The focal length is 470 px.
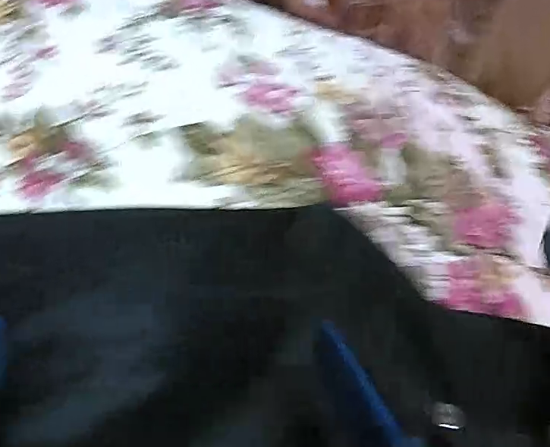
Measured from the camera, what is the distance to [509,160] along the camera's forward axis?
0.379 m

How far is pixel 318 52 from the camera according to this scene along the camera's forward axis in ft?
1.208

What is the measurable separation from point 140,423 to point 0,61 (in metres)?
0.227

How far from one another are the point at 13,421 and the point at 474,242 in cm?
25.7

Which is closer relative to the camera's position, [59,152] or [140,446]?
[140,446]

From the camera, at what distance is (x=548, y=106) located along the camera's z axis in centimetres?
46.4

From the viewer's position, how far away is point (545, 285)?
0.279 meters

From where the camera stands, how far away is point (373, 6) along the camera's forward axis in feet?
1.468

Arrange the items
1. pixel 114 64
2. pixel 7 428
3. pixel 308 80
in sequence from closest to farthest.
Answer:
pixel 7 428, pixel 114 64, pixel 308 80

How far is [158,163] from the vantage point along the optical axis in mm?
214

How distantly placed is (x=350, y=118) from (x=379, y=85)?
76mm

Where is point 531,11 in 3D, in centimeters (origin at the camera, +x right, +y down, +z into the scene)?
(28.0, -20.3, 39.4)

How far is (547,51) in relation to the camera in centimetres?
42.0

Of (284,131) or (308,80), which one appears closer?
(284,131)

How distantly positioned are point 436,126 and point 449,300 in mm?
179

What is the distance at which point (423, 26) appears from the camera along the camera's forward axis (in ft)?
1.424

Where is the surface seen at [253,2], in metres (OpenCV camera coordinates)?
(-0.014, -0.228, 0.449)

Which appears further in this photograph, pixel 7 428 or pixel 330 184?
pixel 330 184

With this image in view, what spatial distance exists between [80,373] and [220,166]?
0.132 meters

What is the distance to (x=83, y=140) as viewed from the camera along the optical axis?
8.18 inches

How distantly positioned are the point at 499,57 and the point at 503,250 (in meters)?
0.277

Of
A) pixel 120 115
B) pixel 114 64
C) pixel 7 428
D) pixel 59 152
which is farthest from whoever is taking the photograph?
pixel 114 64

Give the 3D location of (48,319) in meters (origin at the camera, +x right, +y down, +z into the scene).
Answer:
(-0.064, 0.029, 0.122)
